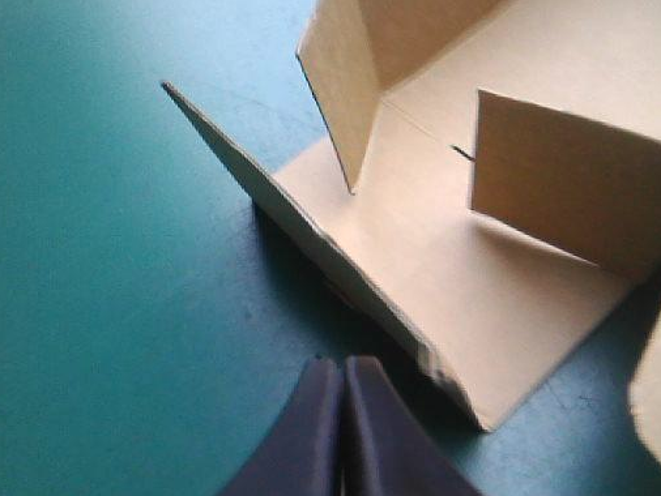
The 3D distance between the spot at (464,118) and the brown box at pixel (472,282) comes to 0.111 m.
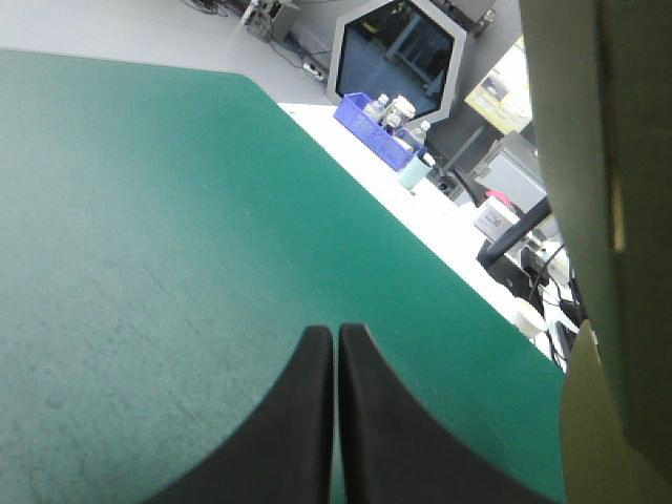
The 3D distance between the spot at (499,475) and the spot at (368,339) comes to 0.044 m.
